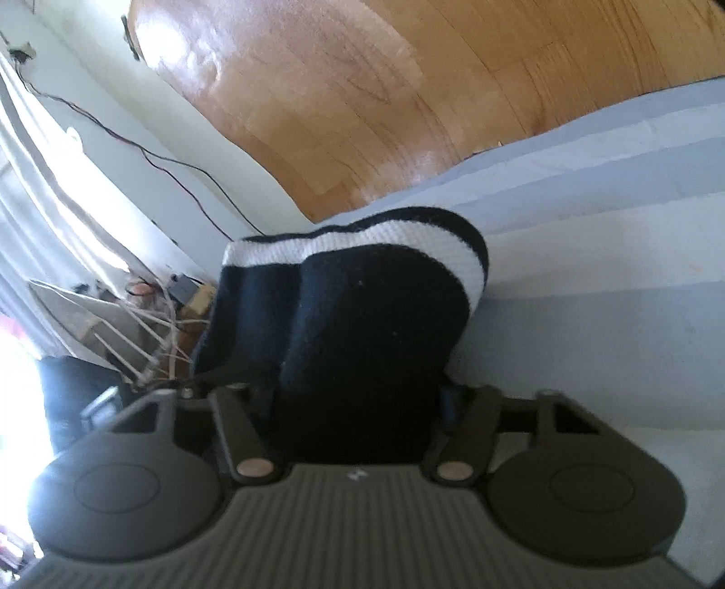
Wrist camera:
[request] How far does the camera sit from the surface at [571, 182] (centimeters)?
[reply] I'd say 19.6 centimeters.
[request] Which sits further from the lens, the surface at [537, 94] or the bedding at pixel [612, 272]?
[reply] That would be the surface at [537, 94].
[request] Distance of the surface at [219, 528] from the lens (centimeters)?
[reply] The surface at [219, 528] sits about 4.0 centimeters away.
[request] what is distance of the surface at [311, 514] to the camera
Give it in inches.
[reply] 1.8 inches.
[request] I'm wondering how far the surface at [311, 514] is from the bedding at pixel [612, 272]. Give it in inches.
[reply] Around 6.5 inches, point to point.
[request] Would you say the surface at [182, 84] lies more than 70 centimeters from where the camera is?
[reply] no
